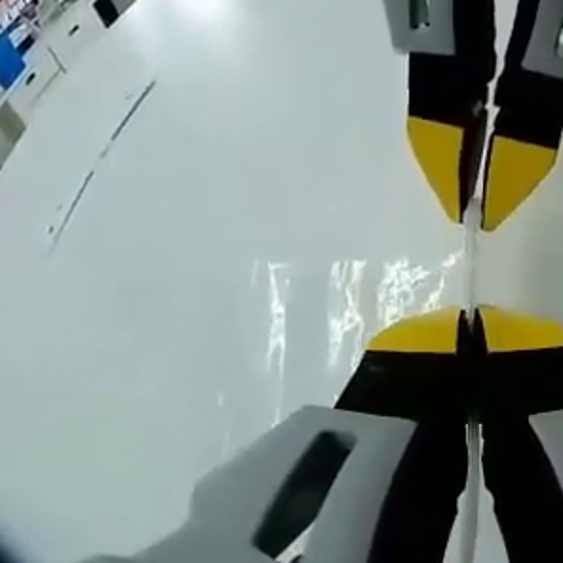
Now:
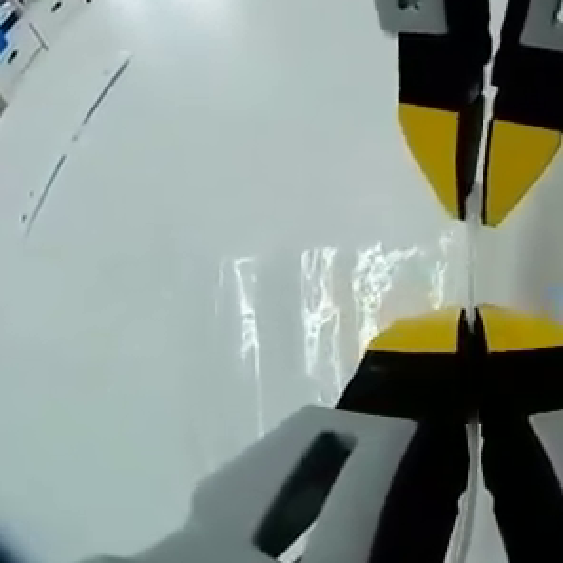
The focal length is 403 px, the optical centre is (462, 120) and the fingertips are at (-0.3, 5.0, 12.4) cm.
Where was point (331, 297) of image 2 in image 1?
[357, 306]
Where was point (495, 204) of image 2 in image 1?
[493, 212]
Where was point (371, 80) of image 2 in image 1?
[382, 99]
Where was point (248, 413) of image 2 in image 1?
[265, 419]
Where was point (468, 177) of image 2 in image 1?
[470, 187]
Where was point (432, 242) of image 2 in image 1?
[445, 253]
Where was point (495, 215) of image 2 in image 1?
[492, 221]
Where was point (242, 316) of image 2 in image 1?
[268, 321]
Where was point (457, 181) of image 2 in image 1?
[459, 190]
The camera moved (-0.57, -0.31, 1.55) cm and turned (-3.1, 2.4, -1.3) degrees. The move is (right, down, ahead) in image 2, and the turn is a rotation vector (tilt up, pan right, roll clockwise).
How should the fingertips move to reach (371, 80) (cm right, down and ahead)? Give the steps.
In image 1: (382, 99)
Lens distortion: small
Without the rotation = (382, 99) rotated by (3.1, -2.4, 1.3) degrees = (365, 75)
Disparity in x = 365 − 371 = -6 px, too small to triangulate
Depth ≈ 29.4 cm
Right of the camera ≈ -6.8 cm
Down from the camera ≈ -3.0 cm
Offset = (right, down, depth) − fingertips = (-6.8, -3.0, 29.4) − (-0.3, 5.0, 12.4) = (-6.5, -8.0, 17.0) cm
Between the fingers? no
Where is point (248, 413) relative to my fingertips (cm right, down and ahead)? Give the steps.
In image 1: (265, 419)
Lens distortion: too large to triangulate
Depth ≈ 14.3 cm
Right of the camera ≈ -11.0 cm
Down from the camera ≈ 15.0 cm
Offset = (right, down, depth) − fingertips = (-11.0, 15.0, 14.3) − (-0.3, 5.0, 12.4) = (-10.7, 10.0, 1.9) cm
Between the fingers? no
